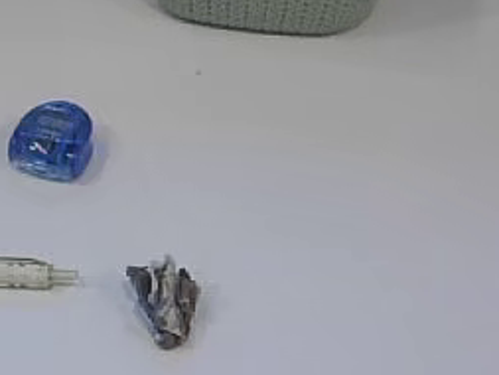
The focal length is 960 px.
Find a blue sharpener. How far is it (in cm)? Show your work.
Pixel: (48, 147)
Edge pixels: (10, 141), (91, 141)
Span in pixels = 91 - 10 = 81 px
True span ≈ 3.8 cm
Distance = focal length × true span / span in pixels = 960 × 3.8 / 81 = 45.0 cm
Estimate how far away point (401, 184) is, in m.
0.464
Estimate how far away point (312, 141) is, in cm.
48.3
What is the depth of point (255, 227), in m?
0.445
